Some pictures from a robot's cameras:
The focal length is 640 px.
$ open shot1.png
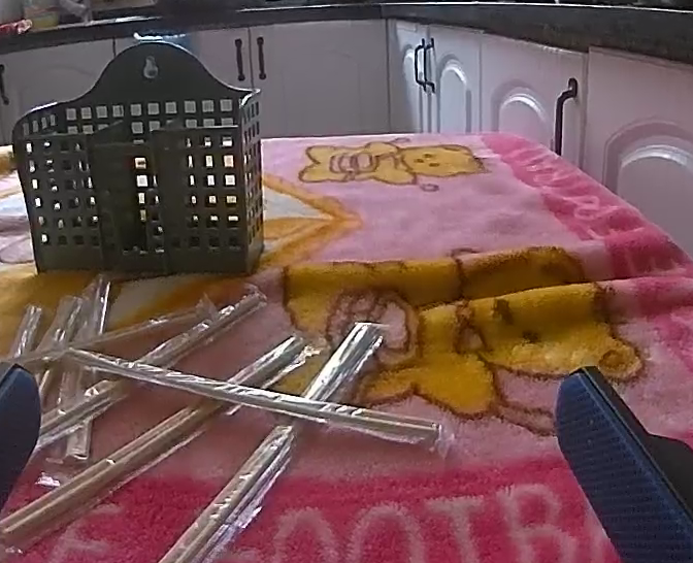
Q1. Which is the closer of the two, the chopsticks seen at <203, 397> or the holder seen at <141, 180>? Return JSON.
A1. {"result": "chopsticks"}

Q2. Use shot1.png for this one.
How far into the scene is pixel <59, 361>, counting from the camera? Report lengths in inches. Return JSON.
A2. {"result_in": 12.6}

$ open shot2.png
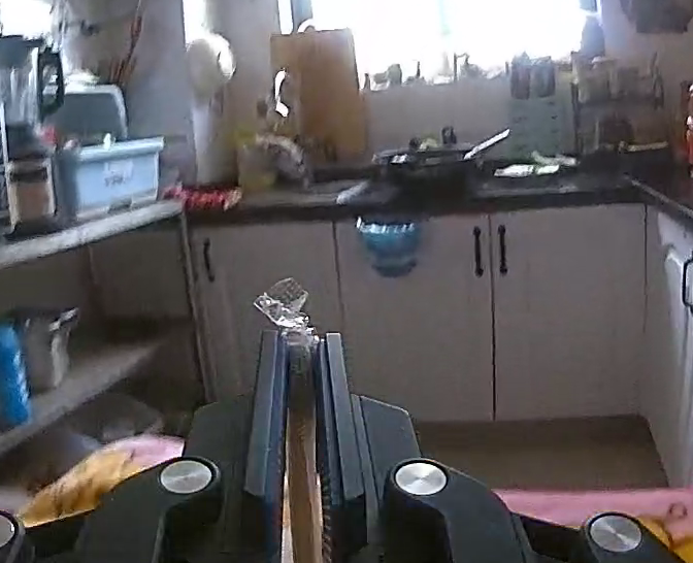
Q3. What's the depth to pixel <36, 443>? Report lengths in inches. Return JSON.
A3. {"result_in": 51.8}

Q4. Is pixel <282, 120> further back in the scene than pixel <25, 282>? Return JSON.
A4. {"result": true}

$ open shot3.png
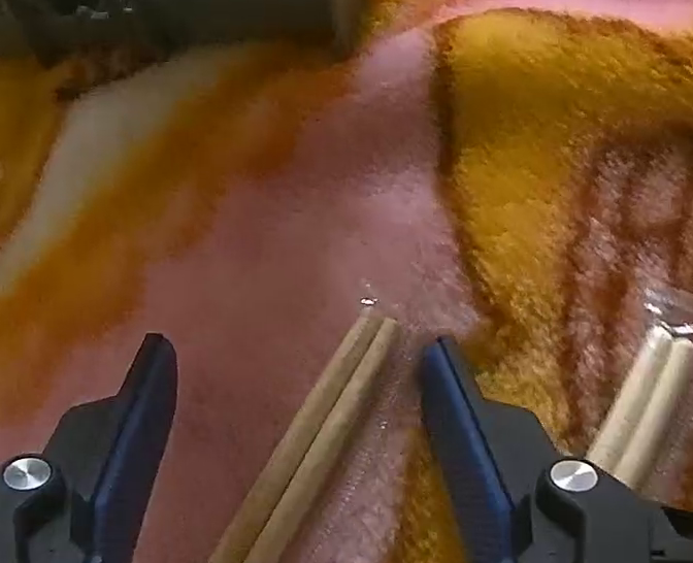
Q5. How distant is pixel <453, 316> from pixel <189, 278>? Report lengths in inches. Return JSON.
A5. {"result_in": 2.4}

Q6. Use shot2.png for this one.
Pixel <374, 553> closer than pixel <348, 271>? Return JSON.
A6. {"result": true}

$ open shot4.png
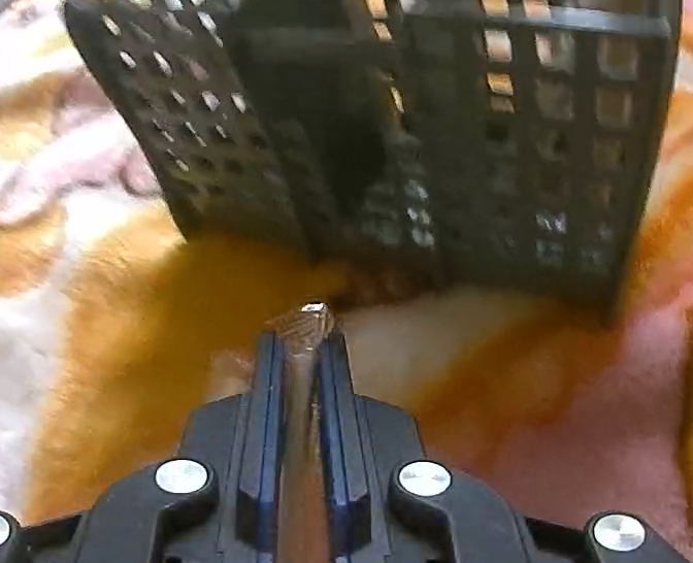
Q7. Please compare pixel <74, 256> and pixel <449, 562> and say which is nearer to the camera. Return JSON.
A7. {"result": "pixel <449, 562>"}

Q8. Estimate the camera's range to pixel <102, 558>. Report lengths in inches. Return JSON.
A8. {"result_in": 2.6}

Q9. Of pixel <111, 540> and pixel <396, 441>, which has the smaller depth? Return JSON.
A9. {"result": "pixel <111, 540>"}

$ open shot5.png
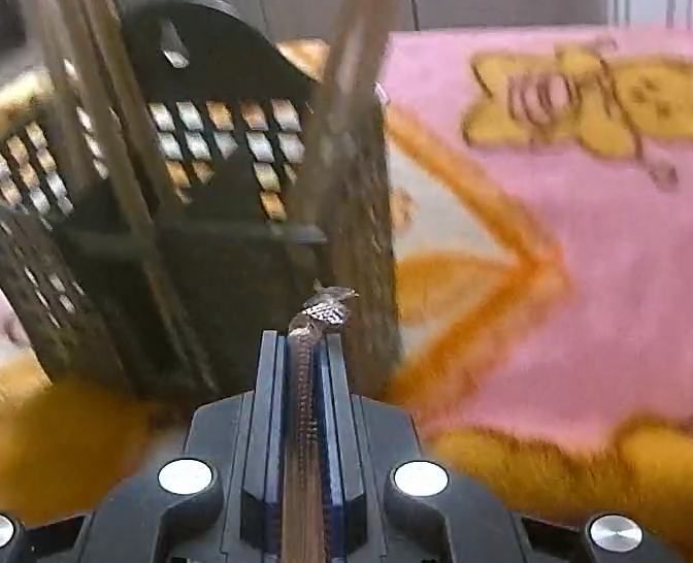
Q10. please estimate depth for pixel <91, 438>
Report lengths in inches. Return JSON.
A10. {"result_in": 10.5}

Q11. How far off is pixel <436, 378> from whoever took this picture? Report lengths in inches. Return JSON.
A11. {"result_in": 10.7}

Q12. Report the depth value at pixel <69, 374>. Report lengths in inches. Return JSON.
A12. {"result_in": 11.7}

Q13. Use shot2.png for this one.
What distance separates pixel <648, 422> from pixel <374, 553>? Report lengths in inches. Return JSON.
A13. {"result_in": 67.3}

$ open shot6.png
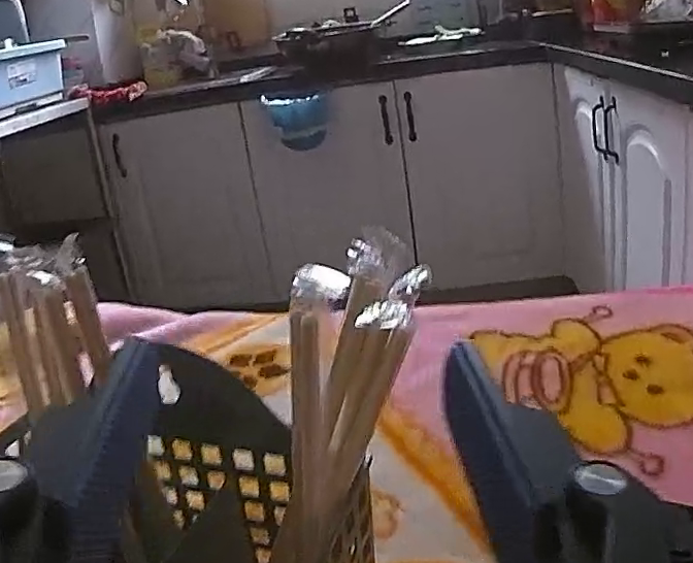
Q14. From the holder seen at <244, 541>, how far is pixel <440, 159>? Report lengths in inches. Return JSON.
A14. {"result_in": 56.3}

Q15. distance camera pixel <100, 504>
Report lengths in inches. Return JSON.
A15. {"result_in": 3.3}

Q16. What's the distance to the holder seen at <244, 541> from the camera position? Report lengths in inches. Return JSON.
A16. {"result_in": 10.1}

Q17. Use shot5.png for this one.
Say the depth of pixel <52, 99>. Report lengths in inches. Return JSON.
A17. {"result_in": 10.3}

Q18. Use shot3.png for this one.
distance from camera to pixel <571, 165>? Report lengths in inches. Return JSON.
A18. {"result_in": 5.3}

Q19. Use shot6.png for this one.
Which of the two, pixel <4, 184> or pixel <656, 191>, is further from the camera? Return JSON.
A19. {"result": "pixel <4, 184>"}

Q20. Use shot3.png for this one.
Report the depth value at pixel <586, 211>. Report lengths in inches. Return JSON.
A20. {"result_in": 5.1}

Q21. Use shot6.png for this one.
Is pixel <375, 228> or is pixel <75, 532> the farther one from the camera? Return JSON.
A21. {"result": "pixel <375, 228>"}

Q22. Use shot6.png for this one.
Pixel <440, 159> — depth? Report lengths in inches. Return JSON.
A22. {"result_in": 62.7}

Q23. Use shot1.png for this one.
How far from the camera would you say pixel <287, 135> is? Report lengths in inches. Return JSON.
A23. {"result_in": 73.5}

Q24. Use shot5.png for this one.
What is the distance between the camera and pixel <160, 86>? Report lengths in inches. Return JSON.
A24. {"result_in": 9.8}

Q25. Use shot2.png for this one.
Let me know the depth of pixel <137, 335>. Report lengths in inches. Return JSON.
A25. {"result_in": 66.7}

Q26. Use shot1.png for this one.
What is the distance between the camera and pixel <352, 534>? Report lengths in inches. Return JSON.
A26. {"result_in": 8.8}

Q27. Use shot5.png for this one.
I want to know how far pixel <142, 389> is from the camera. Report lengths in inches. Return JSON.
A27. {"result_in": 11.0}

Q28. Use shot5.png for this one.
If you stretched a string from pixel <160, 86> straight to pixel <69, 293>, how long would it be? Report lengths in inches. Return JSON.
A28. {"result_in": 3.8}

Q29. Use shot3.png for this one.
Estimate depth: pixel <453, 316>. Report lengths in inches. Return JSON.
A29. {"result_in": 5.0}

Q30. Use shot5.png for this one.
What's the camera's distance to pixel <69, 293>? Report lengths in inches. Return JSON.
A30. {"result_in": 9.8}

